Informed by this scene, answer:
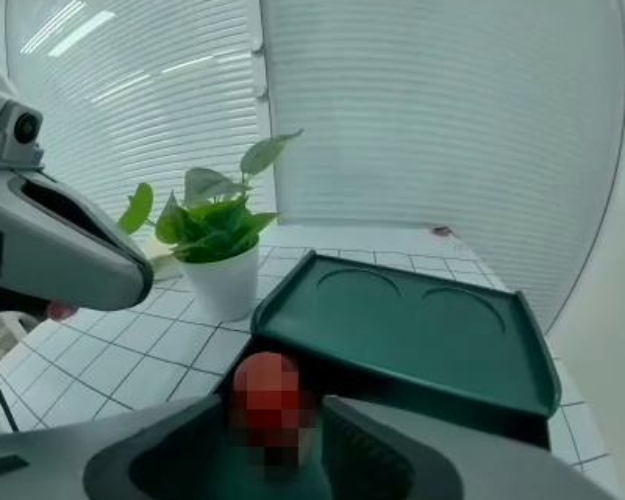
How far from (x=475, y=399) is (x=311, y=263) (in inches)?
8.15

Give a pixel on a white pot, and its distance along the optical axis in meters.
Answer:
(221, 280), 0.250 meters

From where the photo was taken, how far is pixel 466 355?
16.4 cm

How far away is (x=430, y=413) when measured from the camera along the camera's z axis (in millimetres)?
143

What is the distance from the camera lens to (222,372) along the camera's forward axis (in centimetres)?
21.6

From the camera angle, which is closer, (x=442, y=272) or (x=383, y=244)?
(x=442, y=272)

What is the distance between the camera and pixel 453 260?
0.450 meters

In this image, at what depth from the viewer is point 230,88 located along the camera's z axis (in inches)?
20.00

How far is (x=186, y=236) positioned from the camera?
9.88 inches

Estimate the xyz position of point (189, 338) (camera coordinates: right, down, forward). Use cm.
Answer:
(-15.5, 11.1, 25.9)

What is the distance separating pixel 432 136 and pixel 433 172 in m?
0.086

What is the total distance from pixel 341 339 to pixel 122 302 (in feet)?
0.501

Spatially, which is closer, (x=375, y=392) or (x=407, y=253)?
(x=375, y=392)

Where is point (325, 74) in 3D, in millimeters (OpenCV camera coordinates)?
(42, -405, 496)

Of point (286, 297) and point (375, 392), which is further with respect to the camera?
point (286, 297)

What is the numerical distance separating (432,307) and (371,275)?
0.073 metres

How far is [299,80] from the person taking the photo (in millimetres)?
504

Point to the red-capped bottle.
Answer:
(271,397)

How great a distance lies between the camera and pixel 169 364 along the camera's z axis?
218 millimetres
